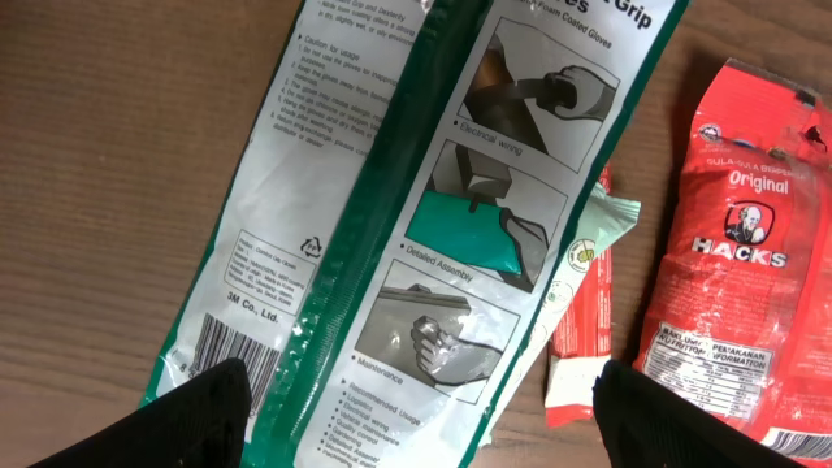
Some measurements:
What's the fingertip-to-target distance if the target is the bag seen at (351, 293)? (in centimeters)
Answer:
6.4 cm.
What is the current distance between the fingertips and the barcode seen at (224, 343)? (in centimeters)
Answer:
10.0 cm.
